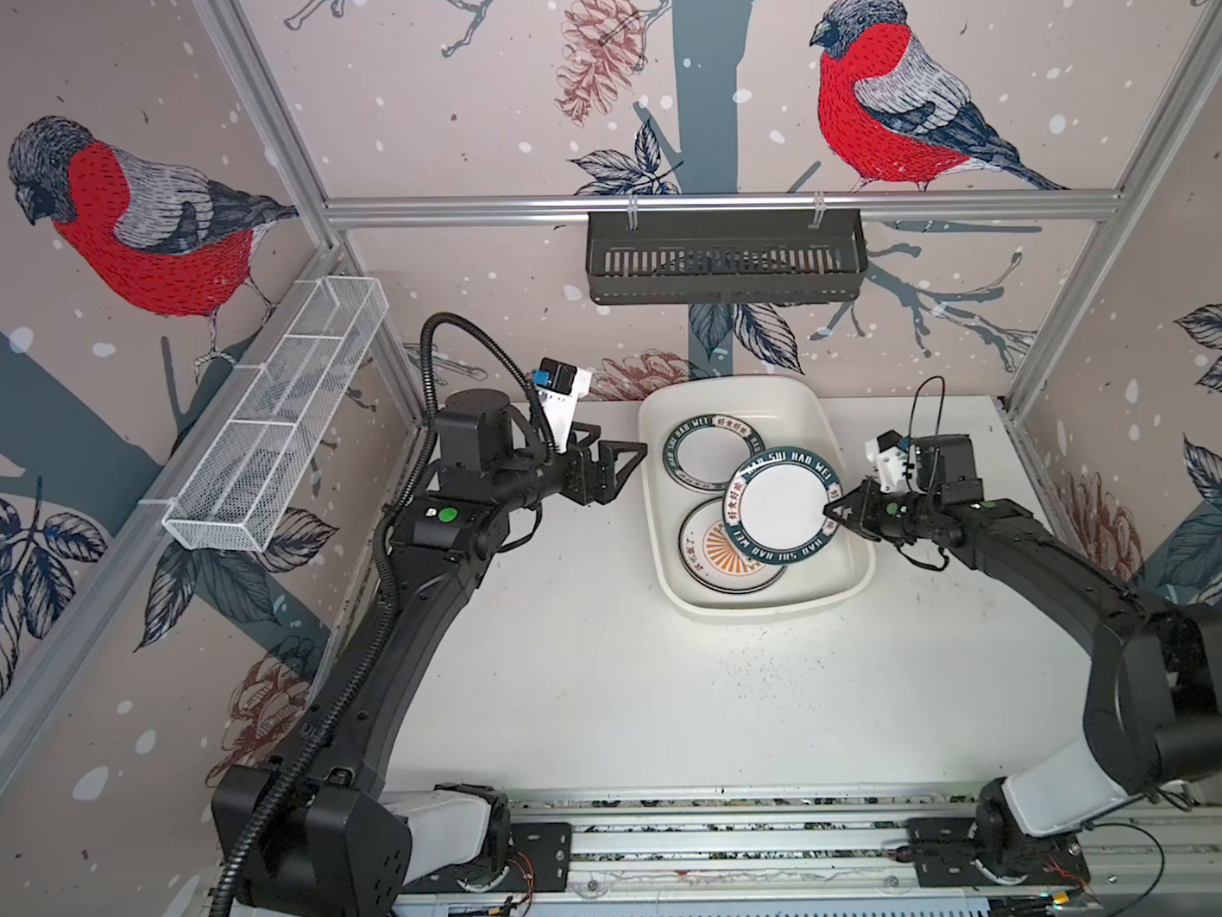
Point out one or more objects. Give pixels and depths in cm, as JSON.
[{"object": "orange sunburst plate", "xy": [711, 557], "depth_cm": 99.7}, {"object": "green rim hao wei plate", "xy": [702, 450], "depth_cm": 115.9}, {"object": "white plastic bin", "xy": [741, 475], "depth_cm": 95.9}]
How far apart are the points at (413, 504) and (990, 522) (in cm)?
55.8
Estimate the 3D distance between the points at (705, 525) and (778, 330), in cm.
39.8
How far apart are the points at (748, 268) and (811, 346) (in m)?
0.207
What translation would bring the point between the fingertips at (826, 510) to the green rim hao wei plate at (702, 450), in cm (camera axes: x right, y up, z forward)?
-17.1, 9.1, 25.8
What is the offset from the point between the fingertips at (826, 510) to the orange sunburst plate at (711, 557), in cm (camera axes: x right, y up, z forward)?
-16.1, -8.2, 9.6
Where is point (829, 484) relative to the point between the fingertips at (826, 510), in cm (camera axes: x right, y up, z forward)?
0.7, 3.7, 0.9
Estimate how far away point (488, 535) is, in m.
0.547
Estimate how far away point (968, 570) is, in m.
0.664
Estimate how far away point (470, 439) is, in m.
0.548
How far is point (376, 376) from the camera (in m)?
1.161
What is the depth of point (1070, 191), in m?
0.947
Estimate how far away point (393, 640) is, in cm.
46.3
